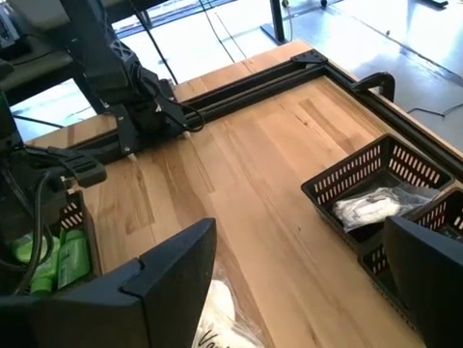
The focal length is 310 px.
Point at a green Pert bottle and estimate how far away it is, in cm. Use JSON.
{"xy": [73, 257], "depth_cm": 40.3}
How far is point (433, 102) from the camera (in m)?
1.84
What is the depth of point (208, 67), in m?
2.49
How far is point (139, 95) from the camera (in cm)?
52.1
